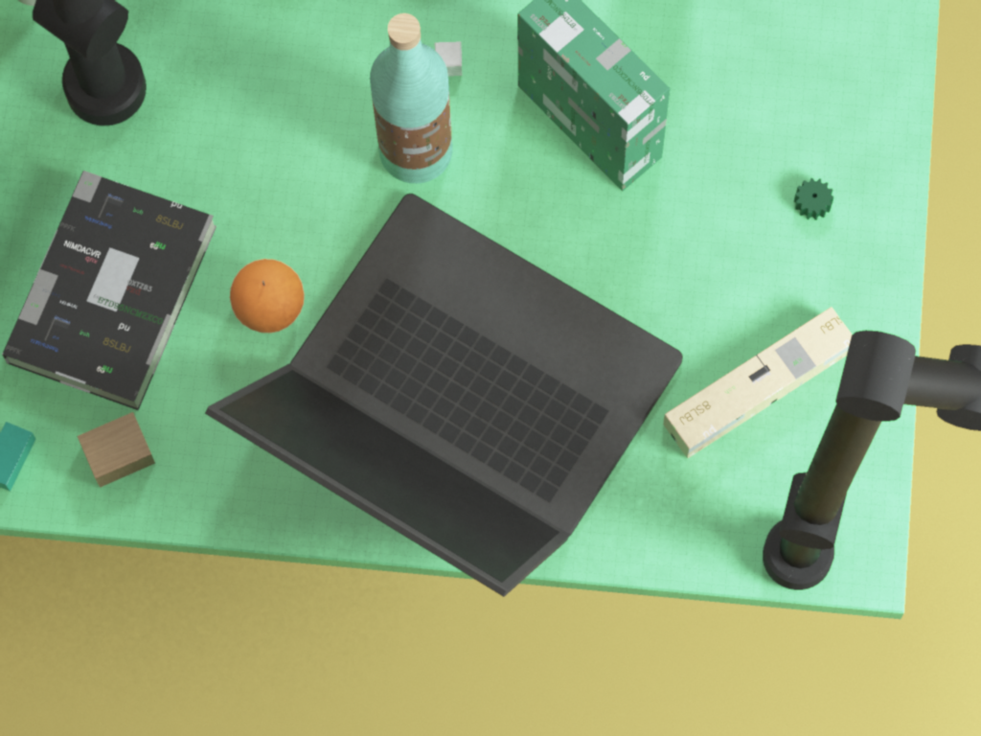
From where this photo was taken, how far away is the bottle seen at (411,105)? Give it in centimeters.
Looks like 283cm.
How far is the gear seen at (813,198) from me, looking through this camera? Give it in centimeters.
298cm, roughly.
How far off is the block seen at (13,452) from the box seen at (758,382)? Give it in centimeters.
About 74cm apart.
